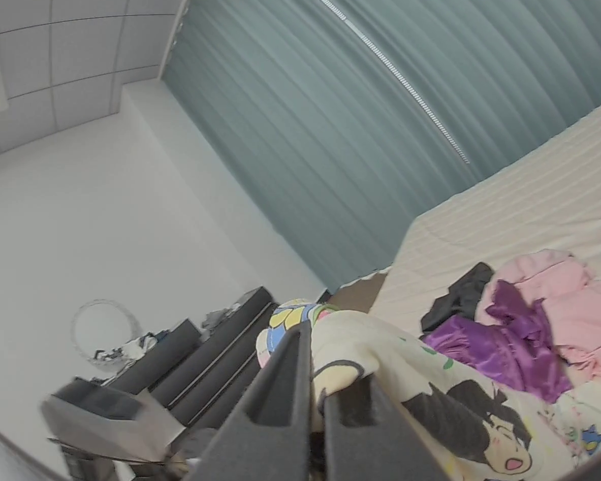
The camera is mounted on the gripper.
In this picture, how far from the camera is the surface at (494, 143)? approx. 112.9 cm
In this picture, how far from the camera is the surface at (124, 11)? approx. 132.0 cm
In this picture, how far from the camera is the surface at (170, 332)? approx. 171.7 cm
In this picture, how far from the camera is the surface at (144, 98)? approx. 214.5 cm
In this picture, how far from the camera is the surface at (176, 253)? approx. 227.5 cm
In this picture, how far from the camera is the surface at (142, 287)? approx. 201.5 cm
